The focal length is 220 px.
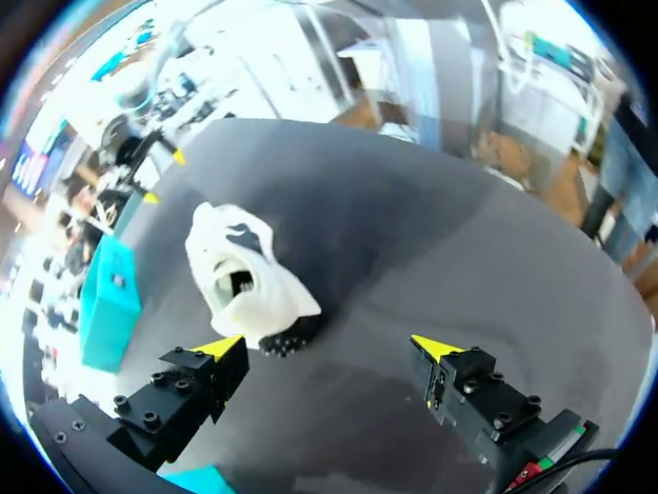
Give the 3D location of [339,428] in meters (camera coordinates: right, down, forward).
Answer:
(0.012, 0.203, 0.190)

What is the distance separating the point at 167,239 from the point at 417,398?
2.078ft

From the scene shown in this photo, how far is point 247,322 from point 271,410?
0.497 feet

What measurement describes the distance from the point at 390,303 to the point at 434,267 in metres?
0.069

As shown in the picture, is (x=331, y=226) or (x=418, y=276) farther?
(x=331, y=226)

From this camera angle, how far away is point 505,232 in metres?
0.224

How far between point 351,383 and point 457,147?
28.75 inches

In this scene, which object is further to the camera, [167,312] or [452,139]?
[452,139]

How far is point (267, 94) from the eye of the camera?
1348 millimetres

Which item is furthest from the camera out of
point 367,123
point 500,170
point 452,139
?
point 367,123

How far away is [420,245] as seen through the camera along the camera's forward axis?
0.855 ft

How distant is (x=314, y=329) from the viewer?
25.2cm

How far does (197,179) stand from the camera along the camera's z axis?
566 millimetres

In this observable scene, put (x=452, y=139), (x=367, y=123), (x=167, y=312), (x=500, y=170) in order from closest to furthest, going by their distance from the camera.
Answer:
(x=167, y=312) → (x=452, y=139) → (x=500, y=170) → (x=367, y=123)

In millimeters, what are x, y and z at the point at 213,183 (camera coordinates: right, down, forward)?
(-300, -166, 507)

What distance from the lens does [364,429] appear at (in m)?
0.181

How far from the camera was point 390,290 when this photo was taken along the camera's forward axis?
250 mm

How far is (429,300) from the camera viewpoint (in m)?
0.228

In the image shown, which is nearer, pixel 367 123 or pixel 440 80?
pixel 440 80

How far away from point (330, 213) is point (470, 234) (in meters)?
0.201

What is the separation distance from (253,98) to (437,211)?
357.9 cm

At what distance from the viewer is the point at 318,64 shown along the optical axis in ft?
4.950

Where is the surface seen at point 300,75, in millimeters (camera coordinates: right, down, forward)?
(-405, -2494, 2509)
